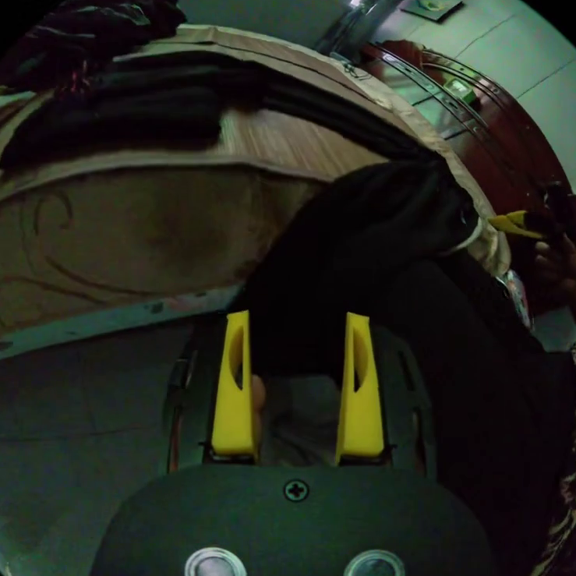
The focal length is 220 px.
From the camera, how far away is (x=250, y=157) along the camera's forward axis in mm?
249

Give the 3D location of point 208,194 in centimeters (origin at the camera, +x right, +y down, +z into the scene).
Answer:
(-9.3, -11.2, 24.1)

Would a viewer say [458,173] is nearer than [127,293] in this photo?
No

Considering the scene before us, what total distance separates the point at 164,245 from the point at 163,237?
0.01 m

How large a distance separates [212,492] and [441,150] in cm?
162.4

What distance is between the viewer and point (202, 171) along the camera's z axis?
0.22 m

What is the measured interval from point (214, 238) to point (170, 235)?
5.9 centimetres

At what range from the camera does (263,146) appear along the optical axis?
27.8 centimetres

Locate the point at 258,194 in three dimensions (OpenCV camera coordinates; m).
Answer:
(-0.038, -0.120, 0.271)

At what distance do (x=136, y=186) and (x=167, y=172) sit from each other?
3.8 cm

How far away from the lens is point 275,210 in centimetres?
29.6

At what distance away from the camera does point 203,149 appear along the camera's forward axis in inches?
9.17

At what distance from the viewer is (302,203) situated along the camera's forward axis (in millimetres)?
300

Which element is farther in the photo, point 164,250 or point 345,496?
point 164,250

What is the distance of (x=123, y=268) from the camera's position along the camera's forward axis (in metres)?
0.24

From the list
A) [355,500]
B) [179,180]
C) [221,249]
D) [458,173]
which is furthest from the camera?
[458,173]

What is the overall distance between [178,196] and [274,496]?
27.2 cm

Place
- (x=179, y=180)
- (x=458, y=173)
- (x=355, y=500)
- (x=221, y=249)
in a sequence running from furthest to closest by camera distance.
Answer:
(x=458, y=173), (x=221, y=249), (x=179, y=180), (x=355, y=500)

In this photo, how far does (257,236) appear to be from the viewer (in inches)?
12.35

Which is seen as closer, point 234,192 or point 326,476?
point 326,476

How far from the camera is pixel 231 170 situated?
238 millimetres

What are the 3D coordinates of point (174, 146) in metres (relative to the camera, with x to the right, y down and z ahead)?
(-0.137, -0.177, 0.221)

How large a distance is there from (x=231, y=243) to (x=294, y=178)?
0.12m
